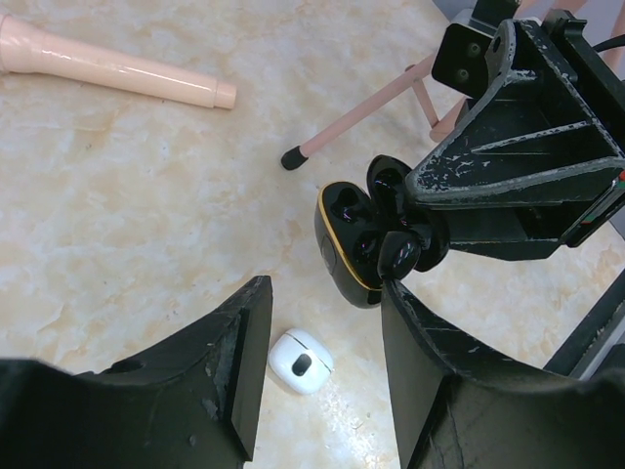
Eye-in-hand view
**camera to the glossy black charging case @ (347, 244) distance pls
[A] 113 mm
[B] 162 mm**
B

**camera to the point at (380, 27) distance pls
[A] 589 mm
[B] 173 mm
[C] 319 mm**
A

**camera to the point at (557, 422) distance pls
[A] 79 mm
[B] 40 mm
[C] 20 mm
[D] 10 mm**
B

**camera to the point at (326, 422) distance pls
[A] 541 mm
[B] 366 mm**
B

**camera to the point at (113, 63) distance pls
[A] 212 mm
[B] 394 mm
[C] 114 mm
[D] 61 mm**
B

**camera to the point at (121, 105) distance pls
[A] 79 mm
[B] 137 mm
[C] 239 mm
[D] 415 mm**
D

